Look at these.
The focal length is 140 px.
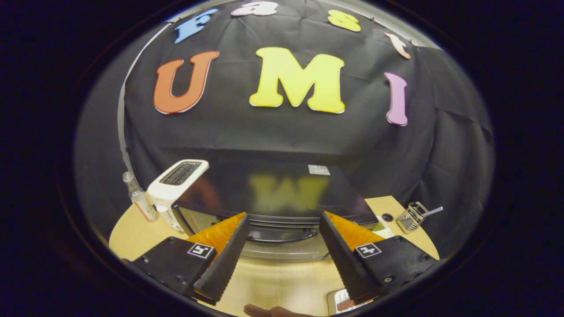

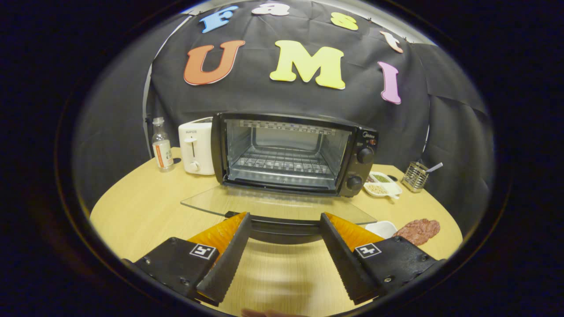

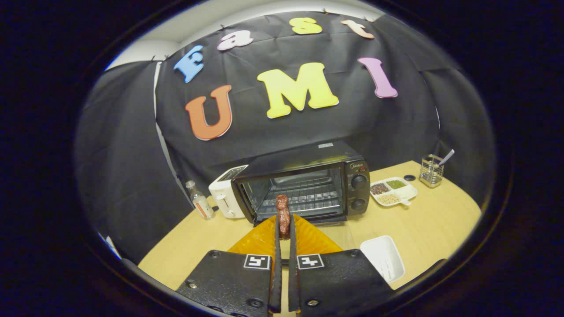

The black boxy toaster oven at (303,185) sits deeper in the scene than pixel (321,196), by 0.10 meters.
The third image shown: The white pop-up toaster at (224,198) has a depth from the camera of 0.41 meters.
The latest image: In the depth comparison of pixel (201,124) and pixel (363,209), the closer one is pixel (363,209).
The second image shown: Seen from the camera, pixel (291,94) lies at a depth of 0.55 meters.
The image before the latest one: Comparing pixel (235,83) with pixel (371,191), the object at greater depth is pixel (235,83).
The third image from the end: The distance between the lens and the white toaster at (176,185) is 0.25 meters.
